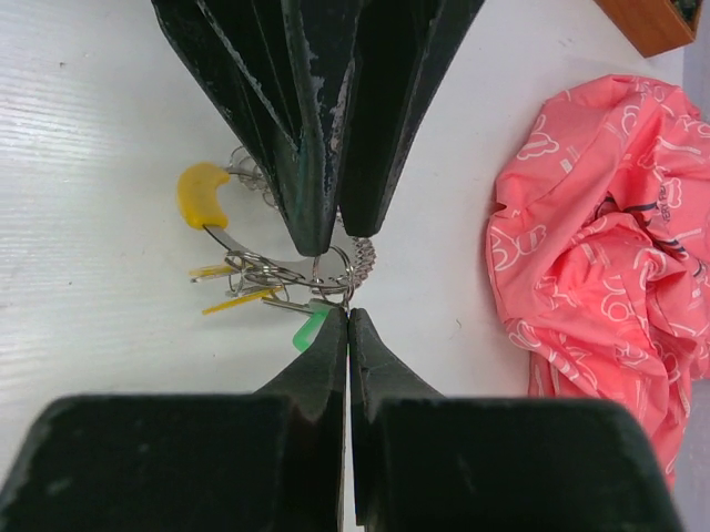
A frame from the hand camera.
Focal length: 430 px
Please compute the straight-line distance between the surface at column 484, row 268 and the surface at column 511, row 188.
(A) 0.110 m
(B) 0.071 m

B

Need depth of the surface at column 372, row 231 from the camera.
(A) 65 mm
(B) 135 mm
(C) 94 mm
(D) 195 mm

B

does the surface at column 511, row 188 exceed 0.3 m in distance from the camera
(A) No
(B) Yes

B

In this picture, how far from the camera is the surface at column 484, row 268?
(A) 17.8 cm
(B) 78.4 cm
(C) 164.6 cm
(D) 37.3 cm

D

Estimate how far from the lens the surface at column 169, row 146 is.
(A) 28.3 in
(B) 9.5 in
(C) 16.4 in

B

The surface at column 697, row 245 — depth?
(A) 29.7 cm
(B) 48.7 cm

B

